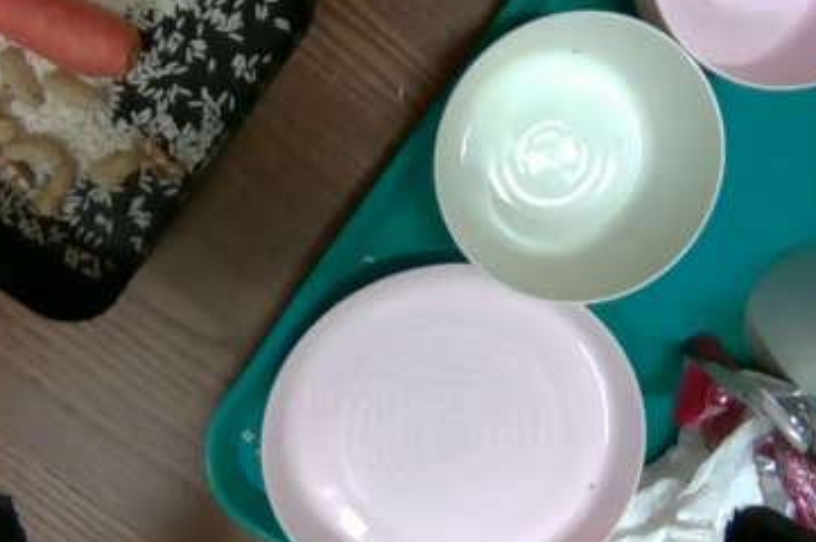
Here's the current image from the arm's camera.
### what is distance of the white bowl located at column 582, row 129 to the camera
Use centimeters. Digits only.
33.4

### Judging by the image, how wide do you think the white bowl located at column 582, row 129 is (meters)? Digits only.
0.119

